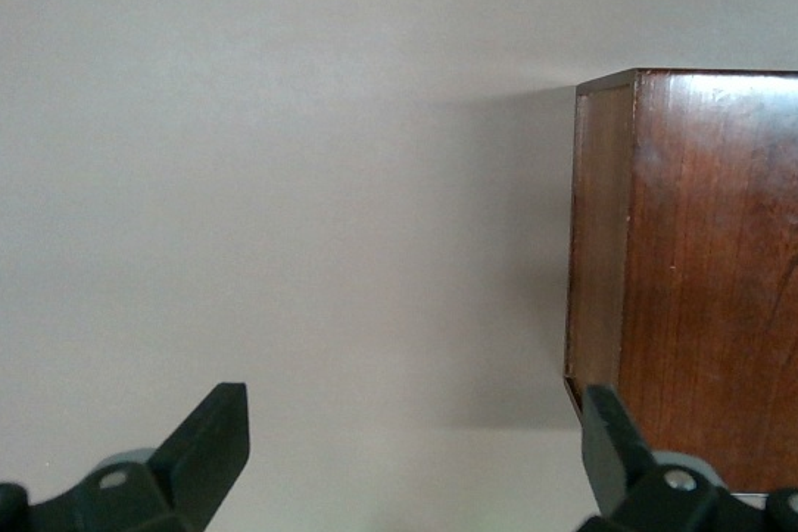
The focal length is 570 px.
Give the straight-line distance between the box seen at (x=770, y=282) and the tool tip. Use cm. The separation between the fingertips and the box seen at (x=770, y=282) measures 38.2 cm.
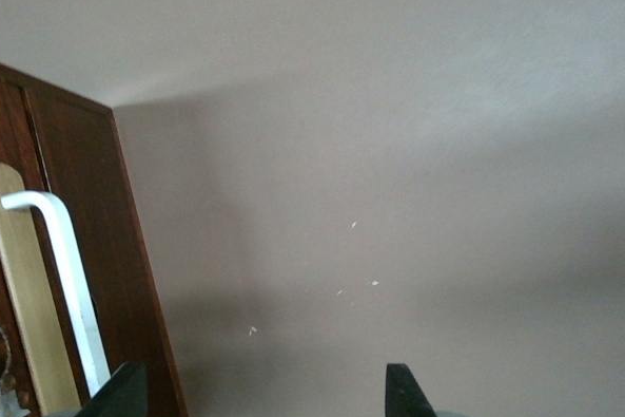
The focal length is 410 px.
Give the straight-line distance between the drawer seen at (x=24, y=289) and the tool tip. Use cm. The separation between the fingertips and the drawer seen at (x=24, y=289) measures 16.5 cm.
